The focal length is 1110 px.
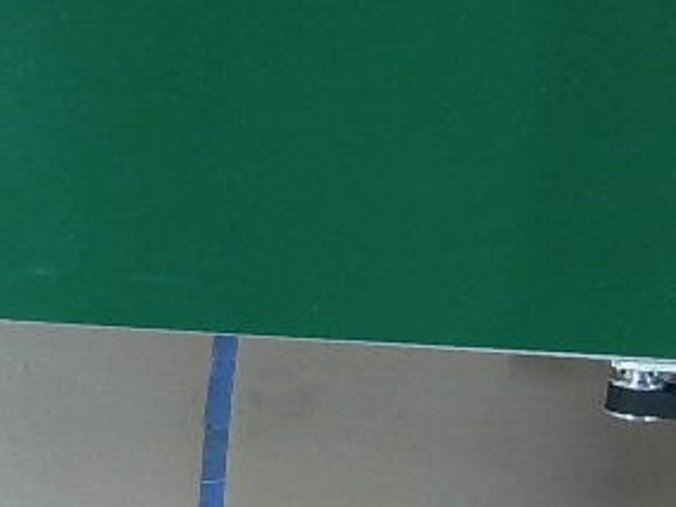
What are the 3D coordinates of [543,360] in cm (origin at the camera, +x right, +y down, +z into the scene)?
(8.4, 4.4, 46.8)

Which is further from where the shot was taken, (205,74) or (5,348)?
(5,348)

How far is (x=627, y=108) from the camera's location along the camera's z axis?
0.388m

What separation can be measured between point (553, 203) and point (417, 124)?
5.3 centimetres

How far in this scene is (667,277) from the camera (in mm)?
394

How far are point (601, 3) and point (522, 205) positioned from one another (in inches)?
2.73

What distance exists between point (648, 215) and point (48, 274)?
0.666ft

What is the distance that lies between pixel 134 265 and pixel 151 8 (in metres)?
0.084

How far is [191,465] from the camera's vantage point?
45.2 cm

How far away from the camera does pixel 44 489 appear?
0.444m

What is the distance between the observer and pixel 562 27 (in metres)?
0.382

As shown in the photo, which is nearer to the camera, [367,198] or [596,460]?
[367,198]

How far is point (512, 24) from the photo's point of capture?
0.379 metres

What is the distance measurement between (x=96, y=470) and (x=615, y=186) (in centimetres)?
22.9

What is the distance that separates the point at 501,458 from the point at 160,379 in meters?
0.146

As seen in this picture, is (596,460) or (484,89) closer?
(484,89)

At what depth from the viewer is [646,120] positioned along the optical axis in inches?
15.31

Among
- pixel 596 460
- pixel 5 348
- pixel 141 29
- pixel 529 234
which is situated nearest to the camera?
pixel 141 29

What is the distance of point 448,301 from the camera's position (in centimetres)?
38.4

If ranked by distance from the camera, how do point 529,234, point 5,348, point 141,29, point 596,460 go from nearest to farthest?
1. point 141,29
2. point 529,234
3. point 5,348
4. point 596,460

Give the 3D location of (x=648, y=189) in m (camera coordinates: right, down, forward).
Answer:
(0.103, -0.021, 0.391)

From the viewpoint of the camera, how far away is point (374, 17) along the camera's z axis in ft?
1.223

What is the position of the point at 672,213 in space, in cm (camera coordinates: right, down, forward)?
(11.1, -1.3, 39.3)
